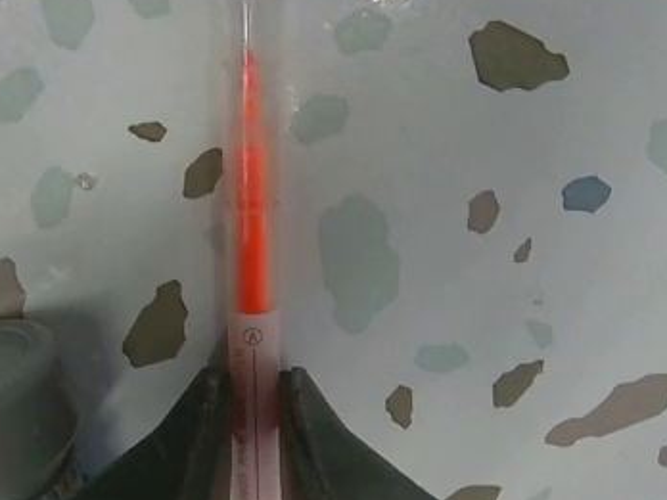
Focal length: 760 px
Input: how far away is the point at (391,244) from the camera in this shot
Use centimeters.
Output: 14.7
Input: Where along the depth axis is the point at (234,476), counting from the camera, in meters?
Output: 0.153
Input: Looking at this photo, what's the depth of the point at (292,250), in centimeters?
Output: 14.3
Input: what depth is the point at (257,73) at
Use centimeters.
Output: 13.1
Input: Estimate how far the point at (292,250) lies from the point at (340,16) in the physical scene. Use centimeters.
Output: 4.3
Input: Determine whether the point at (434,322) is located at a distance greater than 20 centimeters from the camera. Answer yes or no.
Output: No
